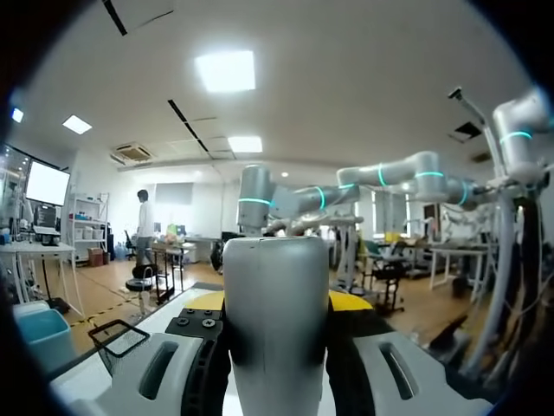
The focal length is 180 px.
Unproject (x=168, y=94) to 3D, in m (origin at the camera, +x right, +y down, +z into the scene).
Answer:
(-1.416, -1.510, 1.605)

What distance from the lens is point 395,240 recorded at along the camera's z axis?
3928mm

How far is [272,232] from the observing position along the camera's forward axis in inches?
72.52

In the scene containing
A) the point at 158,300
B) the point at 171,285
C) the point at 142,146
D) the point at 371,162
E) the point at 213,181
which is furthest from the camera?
the point at 213,181

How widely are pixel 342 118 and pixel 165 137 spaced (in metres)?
3.039

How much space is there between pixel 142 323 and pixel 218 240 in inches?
181.74

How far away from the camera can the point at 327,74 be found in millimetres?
1513

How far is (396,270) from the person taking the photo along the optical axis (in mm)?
2081

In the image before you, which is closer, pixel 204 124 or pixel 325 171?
pixel 204 124

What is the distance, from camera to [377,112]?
2.033m

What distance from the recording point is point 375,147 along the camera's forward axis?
3.099 meters

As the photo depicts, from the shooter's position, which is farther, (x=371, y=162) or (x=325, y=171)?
(x=325, y=171)

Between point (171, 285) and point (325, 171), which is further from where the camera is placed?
point (325, 171)

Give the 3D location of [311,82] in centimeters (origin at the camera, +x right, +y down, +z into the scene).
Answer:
(34.1, -150.1, 168.4)

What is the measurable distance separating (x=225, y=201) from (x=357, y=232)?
3.676 m

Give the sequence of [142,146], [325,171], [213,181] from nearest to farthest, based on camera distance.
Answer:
[142,146] → [325,171] → [213,181]

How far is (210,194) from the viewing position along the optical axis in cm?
482.6

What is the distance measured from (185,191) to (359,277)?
15.834 feet

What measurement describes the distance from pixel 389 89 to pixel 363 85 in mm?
347

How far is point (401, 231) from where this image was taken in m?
4.273

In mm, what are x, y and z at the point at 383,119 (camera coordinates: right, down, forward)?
(1516, -1419, 2162)

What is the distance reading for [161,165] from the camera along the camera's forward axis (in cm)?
375.2

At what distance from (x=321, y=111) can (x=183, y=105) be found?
75.45 inches
